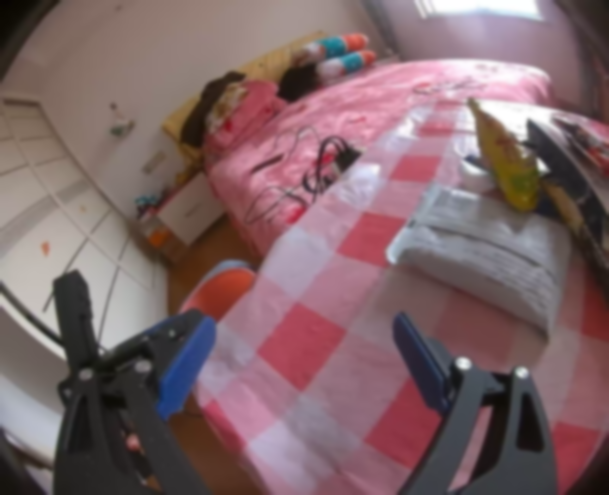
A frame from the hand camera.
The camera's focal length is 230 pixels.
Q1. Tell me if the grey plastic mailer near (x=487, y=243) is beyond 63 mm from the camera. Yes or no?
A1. Yes

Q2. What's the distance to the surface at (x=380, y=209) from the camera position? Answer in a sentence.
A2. The distance from the camera to the surface at (x=380, y=209) is 224 mm.

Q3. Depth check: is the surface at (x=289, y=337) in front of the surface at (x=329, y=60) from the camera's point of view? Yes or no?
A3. Yes

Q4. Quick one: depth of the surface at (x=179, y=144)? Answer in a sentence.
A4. The scene depth at the surface at (x=179, y=144) is 1635 mm.

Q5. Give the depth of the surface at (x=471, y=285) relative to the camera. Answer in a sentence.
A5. The depth of the surface at (x=471, y=285) is 117 mm.

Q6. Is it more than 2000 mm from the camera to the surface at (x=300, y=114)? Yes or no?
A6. No

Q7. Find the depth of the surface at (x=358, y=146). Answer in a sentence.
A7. In camera coordinates, the surface at (x=358, y=146) has a depth of 576 mm.

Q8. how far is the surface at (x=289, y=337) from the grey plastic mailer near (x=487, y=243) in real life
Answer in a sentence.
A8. The distance from the grey plastic mailer near (x=487, y=243) to the surface at (x=289, y=337) is 161 mm.

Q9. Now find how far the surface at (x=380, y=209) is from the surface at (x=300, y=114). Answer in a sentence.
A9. The segment joining the surface at (x=300, y=114) and the surface at (x=380, y=209) has a length of 1235 mm.

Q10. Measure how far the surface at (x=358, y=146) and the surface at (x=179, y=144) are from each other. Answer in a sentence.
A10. As the crow flies, the surface at (x=358, y=146) to the surface at (x=179, y=144) is 1740 mm.

